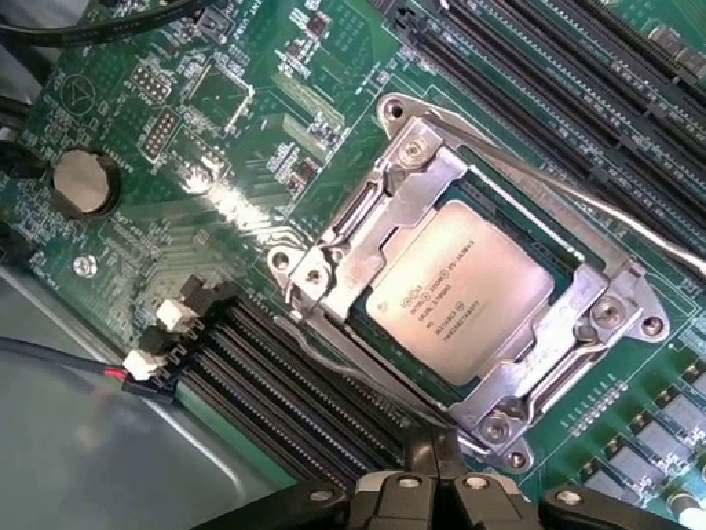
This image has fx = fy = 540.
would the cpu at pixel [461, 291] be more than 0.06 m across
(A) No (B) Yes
A
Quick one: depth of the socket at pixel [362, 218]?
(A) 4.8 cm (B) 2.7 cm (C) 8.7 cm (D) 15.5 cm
D
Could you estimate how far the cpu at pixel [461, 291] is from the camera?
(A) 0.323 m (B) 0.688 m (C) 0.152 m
C
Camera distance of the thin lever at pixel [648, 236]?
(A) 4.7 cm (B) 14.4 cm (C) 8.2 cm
B
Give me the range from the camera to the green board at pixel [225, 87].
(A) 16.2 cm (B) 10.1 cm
A
